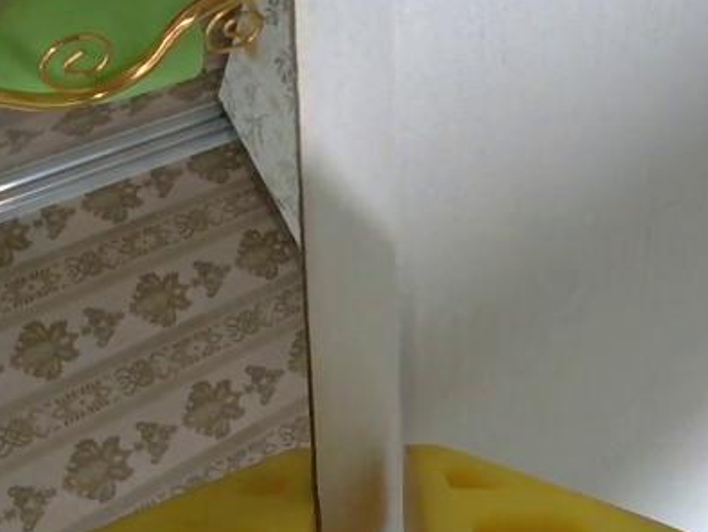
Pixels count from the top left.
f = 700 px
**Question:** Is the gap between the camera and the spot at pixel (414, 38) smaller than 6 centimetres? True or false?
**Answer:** False

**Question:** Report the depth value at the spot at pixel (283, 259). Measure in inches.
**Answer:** Approx. 35.1 inches

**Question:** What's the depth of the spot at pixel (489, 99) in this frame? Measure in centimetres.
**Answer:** Approx. 12.2 centimetres

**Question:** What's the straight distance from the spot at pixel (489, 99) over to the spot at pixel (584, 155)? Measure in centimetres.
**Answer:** Approx. 2.8 centimetres

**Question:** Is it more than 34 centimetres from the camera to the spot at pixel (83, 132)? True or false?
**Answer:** True

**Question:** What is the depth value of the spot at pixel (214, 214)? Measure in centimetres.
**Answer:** Approx. 88.1 centimetres

